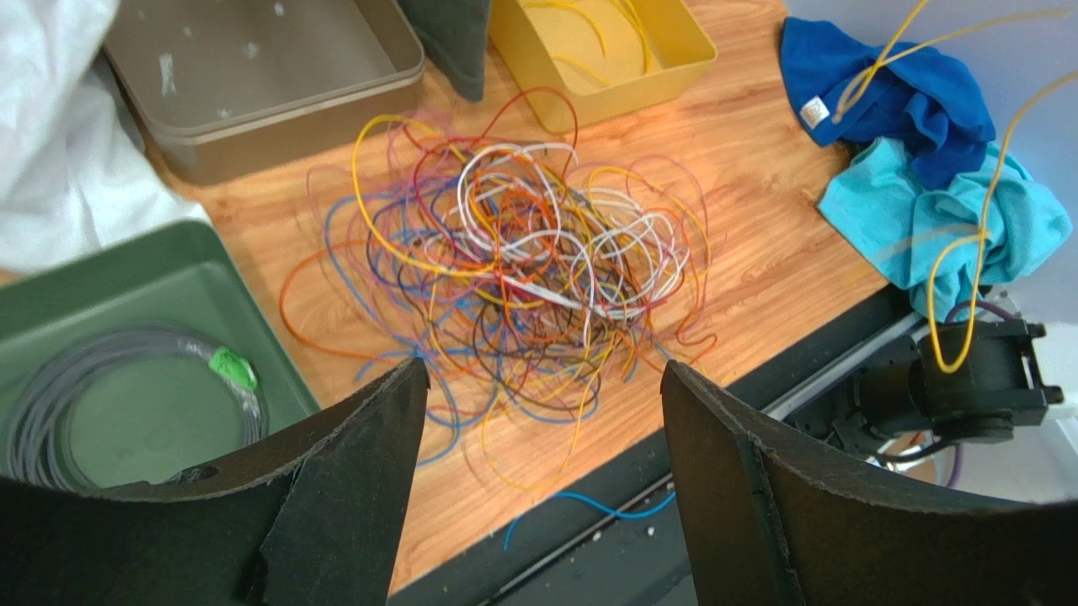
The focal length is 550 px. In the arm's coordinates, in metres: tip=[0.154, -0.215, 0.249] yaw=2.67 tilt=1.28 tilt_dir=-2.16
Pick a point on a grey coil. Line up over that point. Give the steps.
Grey coil: pixel (33, 411)
Going straight down, the gripper lands at: (412, 463)
Gap right in the image ≈ -0.208 m
Gap up in the image ≈ 0.018 m
Image right, in the arm's axes = (cos(yaw), sin(yaw)) = (cos(2.67), sin(2.67)) = (-0.891, 0.454)
Image up, in the arm's axes = (-sin(yaw), cos(yaw)) = (-0.454, -0.891)
Move = gap right × image right + gap up × image up = -0.208 × (-0.891, 0.454) + 0.018 × (-0.454, -0.891) = (0.177, -0.110) m
New position = tip + move = (0.154, -0.215) + (0.177, -0.110) = (0.331, -0.325) m
Length of the move = √(0.177² + (-0.110)²) = 0.208 m
Lined up before moving (within 0.02 m)? 0.208 ≥ 0.02, so no
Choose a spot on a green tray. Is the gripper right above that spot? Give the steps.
Green tray: pixel (152, 284)
Going straight down, the gripper lands at: (412, 463)
Gap right in the image ≈ -0.170 m
Gap up in the image ≈ 0.098 m
Image right, in the arm's axes = (cos(yaw), sin(yaw)) = (cos(2.67), sin(2.67)) = (-0.891, 0.454)
Image up, in the arm's axes = (-sin(yaw), cos(yaw)) = (-0.454, -0.891)
Move = gap right × image right + gap up × image up = -0.170 × (-0.891, 0.454) + 0.098 × (-0.454, -0.891) = (0.107, -0.164) m
New position = tip + move = (0.154, -0.215) + (0.107, -0.164) = (0.261, -0.379) m
Length of the move = √(0.107² + (-0.164)²) = 0.196 m
Lined up (within 0.02 m)? 0.196 ≥ 0.02, so no
